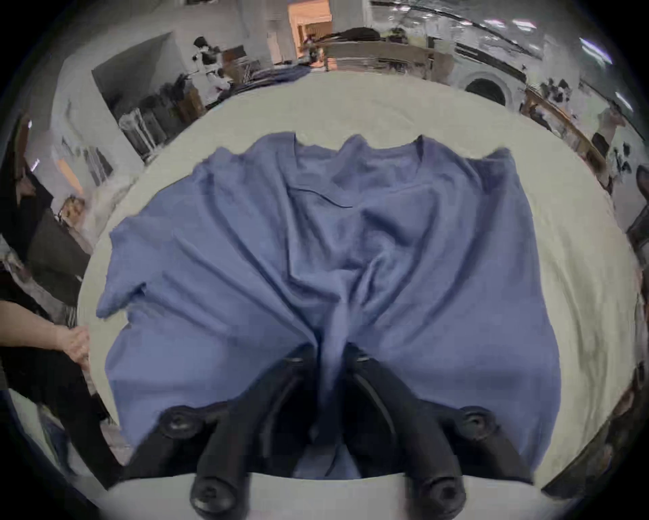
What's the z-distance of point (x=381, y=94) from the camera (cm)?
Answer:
31.0 cm
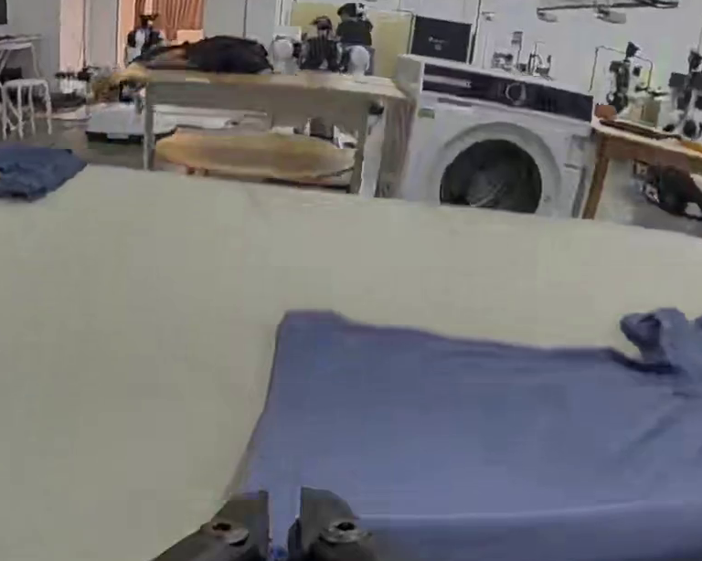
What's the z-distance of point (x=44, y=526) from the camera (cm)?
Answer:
27.2 cm
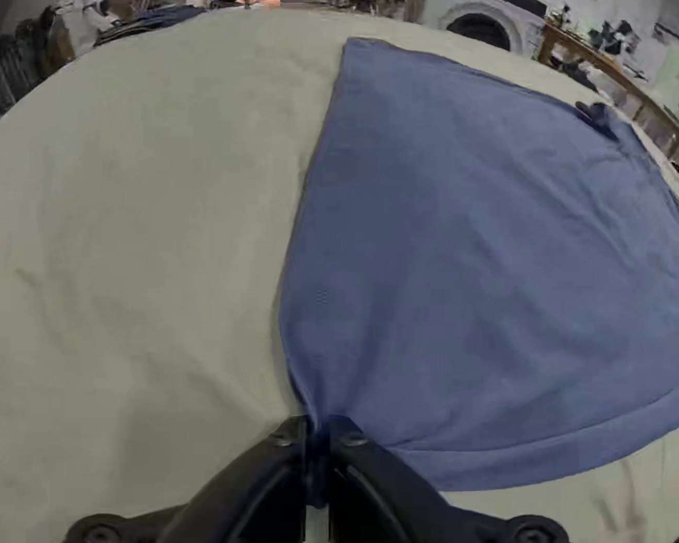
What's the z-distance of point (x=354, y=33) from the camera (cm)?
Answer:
40.1 cm
